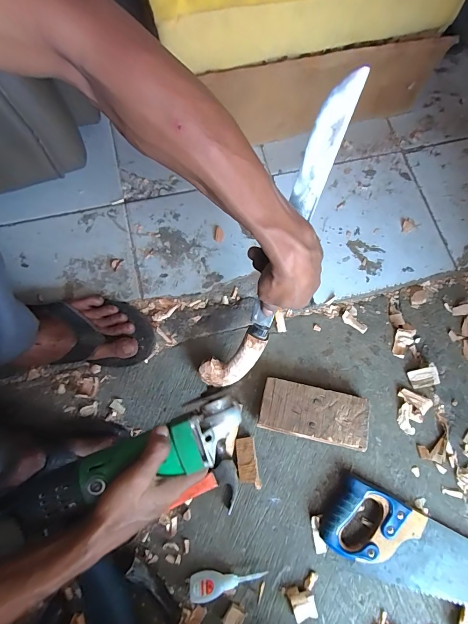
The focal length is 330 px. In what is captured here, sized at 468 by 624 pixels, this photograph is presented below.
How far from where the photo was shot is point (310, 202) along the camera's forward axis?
0.382 m

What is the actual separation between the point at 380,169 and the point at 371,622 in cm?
78.7

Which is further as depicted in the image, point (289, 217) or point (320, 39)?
point (320, 39)

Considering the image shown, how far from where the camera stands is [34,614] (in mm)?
468

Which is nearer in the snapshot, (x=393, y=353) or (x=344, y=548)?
(x=344, y=548)

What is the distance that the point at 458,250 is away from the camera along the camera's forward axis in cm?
60.4

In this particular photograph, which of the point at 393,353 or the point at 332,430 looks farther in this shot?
the point at 393,353

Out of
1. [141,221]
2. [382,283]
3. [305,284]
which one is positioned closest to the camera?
[305,284]

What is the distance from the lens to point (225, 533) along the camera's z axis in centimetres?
49.0

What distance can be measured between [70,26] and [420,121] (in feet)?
2.439

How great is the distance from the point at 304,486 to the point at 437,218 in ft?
1.863

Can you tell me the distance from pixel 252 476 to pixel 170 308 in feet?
1.032

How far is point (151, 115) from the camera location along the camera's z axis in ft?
0.893

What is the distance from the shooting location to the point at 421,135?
689mm

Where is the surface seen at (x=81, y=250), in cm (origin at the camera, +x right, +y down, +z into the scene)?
(-26.9, -10.9, 64.6)

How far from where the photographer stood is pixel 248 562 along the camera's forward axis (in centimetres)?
47.5

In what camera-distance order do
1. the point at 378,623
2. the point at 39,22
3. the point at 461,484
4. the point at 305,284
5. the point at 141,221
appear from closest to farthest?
the point at 39,22, the point at 305,284, the point at 378,623, the point at 461,484, the point at 141,221

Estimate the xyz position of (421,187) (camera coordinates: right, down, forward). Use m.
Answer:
(0.395, -0.258, 0.651)

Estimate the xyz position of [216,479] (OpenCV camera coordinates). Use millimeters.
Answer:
(-21, 252, 493)

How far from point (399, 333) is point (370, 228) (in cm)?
21.5

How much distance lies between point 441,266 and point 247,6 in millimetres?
525

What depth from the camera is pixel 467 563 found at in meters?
0.435

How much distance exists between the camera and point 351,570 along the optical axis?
45.7 centimetres
